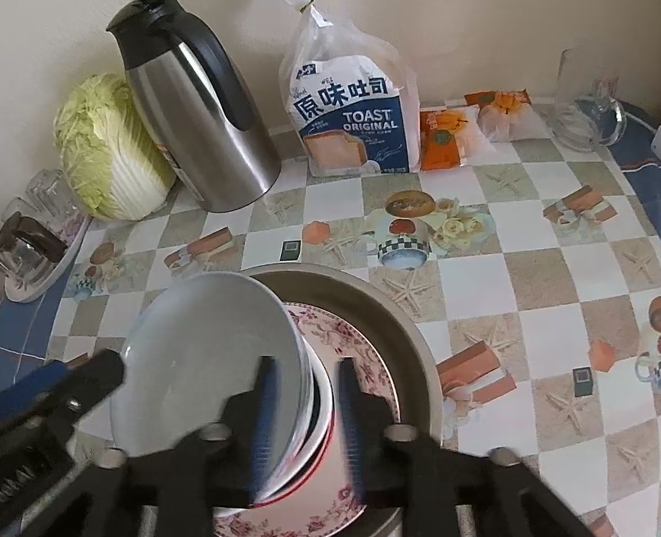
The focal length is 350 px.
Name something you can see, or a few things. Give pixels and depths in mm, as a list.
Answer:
- round grey metal basin (387, 330): 238 mm

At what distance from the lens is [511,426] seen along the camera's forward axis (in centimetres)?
22.3

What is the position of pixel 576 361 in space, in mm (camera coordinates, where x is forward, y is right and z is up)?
(233, 214, -77)

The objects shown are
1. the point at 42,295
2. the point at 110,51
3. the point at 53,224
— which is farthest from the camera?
the point at 53,224

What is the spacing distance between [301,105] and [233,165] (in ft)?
0.363

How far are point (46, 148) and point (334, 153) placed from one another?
1.872ft

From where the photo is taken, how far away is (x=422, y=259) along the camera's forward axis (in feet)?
1.051

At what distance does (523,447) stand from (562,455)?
0.038 meters

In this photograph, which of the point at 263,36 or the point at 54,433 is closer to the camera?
the point at 54,433

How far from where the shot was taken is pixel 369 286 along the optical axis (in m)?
0.254

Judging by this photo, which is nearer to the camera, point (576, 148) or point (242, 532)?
point (242, 532)

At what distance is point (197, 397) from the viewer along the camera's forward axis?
0.145 meters

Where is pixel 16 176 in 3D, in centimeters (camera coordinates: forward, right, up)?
(50.4, -69.0, 21.3)

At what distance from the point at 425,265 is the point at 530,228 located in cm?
12.3

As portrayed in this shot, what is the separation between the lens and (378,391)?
222 millimetres

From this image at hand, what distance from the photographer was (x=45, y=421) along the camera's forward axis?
0.243 ft

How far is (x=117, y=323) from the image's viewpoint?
0.361 metres

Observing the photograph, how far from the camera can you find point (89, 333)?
1.184 feet
